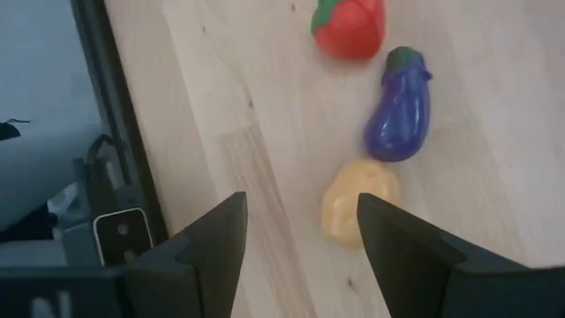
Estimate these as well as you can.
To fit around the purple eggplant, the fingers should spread 0.03 m.
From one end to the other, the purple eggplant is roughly 0.07 m.
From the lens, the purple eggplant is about 0.16 m away.
